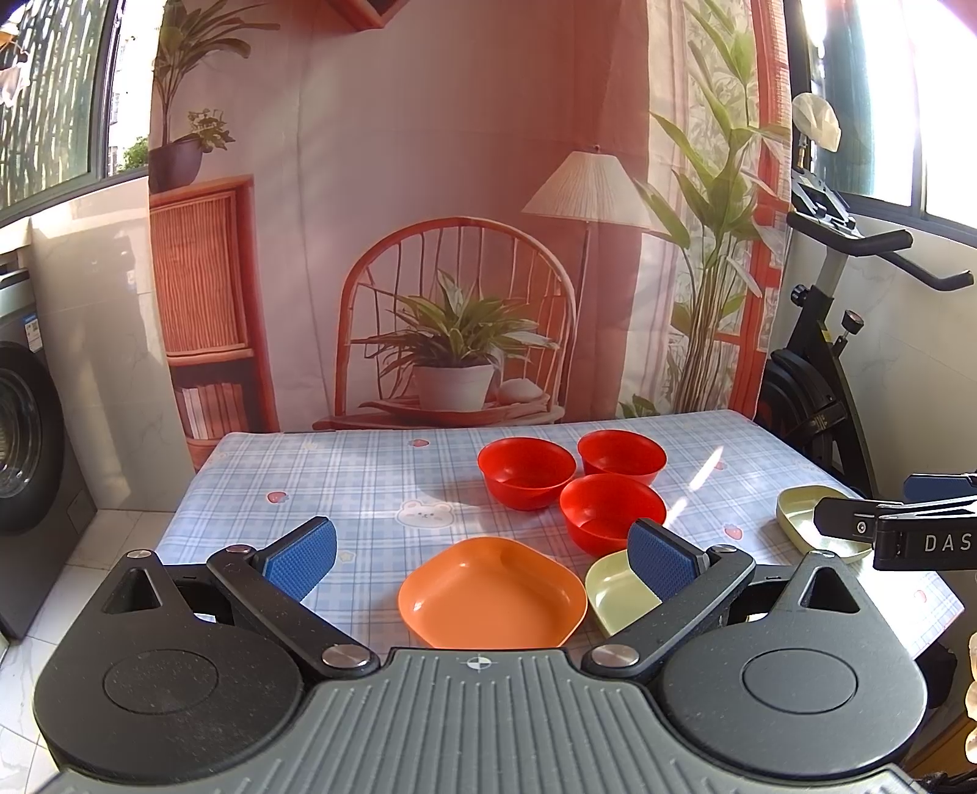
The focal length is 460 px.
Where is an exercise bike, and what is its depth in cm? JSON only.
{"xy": [805, 404], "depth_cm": 88.3}
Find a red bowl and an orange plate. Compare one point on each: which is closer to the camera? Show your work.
Red bowl: at (527, 473), depth: about 58.0 cm
Orange plate: at (486, 593), depth: about 40.3 cm
Comparison: 40.3 < 58.0
Closer to the camera: orange plate
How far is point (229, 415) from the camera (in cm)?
73.6
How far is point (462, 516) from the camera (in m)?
0.522
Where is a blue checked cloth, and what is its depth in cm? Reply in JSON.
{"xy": [402, 495], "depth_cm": 55.5}
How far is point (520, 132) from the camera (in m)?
0.627
